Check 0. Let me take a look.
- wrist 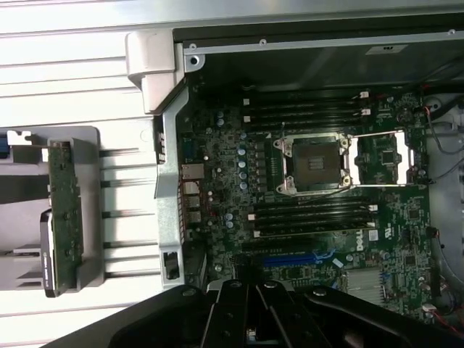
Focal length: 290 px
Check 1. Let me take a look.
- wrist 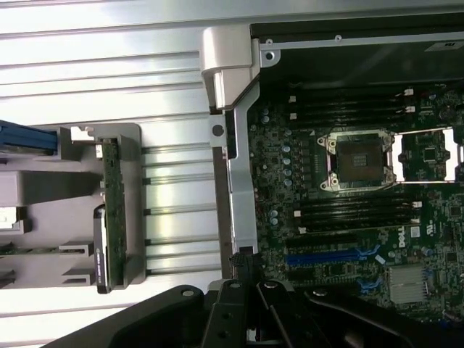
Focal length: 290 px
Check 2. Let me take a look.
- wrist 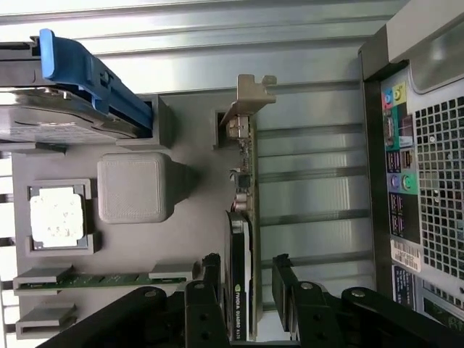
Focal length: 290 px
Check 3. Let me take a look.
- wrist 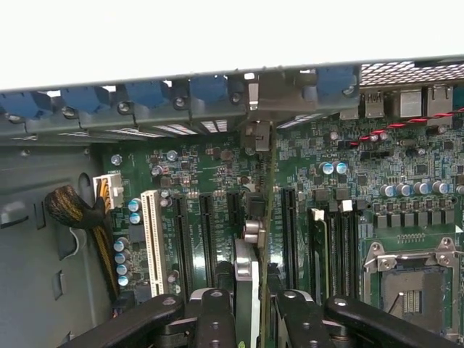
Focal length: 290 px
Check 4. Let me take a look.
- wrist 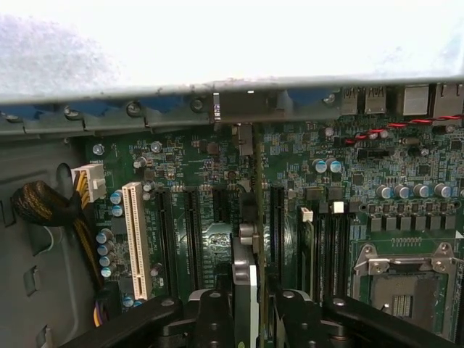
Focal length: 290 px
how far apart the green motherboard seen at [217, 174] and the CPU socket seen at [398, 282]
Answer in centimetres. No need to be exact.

approx. 16 cm

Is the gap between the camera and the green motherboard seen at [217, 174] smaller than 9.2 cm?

no

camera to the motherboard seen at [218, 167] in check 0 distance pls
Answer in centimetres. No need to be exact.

approx. 35 cm

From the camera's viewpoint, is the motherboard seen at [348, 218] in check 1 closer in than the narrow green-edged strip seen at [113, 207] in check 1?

no

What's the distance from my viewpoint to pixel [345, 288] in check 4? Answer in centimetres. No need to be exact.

approx. 21 cm

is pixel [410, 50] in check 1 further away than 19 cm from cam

yes

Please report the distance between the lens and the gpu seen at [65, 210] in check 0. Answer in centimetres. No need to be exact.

approx. 31 cm

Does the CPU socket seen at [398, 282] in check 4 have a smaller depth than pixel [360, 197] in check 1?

yes

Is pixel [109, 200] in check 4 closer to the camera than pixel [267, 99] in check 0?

yes

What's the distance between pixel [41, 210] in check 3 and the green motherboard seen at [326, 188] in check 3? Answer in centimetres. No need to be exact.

approx. 19 cm

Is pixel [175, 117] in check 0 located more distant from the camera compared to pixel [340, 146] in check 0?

no

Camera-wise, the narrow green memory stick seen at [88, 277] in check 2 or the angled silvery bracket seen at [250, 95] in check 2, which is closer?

the angled silvery bracket

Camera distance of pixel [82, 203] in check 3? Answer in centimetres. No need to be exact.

approx. 16 cm

